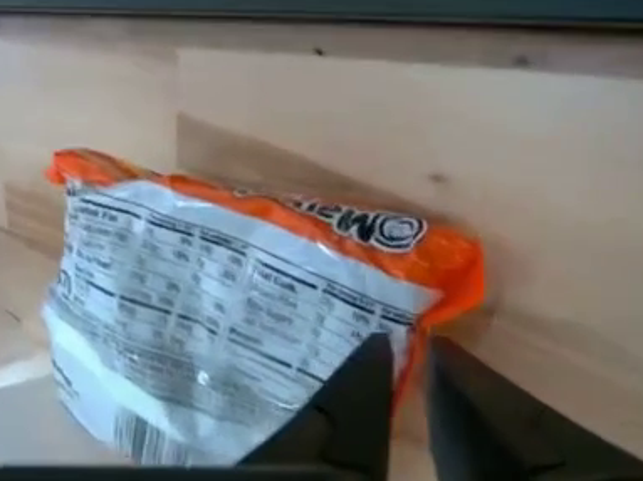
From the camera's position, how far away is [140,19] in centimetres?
19.5

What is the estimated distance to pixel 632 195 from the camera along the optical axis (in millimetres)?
113

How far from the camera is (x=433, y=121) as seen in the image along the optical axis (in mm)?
137

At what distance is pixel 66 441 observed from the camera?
0.196m

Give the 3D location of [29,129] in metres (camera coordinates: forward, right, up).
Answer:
(0.247, -0.126, 0.048)

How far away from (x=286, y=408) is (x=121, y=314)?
1.99 inches

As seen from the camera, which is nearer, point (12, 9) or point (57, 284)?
point (57, 284)

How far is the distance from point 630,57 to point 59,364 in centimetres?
17.5

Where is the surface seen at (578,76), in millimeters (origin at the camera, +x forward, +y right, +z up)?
(116, 56, 36)

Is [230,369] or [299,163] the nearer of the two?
[230,369]

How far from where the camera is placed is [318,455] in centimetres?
6.0

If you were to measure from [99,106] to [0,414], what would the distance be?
0.121m

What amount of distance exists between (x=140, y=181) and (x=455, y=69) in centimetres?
8.5

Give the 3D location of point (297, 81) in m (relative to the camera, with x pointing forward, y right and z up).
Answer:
(0.159, -0.006, 0.046)

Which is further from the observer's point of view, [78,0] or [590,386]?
[78,0]

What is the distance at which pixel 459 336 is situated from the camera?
0.142 m

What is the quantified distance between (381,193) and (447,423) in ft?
0.260

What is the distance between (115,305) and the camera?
5.76 inches

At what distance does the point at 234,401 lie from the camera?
0.133 m

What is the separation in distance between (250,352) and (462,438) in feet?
0.227

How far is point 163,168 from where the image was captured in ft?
0.657

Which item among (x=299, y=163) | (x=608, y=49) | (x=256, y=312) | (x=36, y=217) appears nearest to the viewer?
(x=608, y=49)

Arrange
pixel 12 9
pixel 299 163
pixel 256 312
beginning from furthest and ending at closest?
pixel 12 9 > pixel 299 163 > pixel 256 312
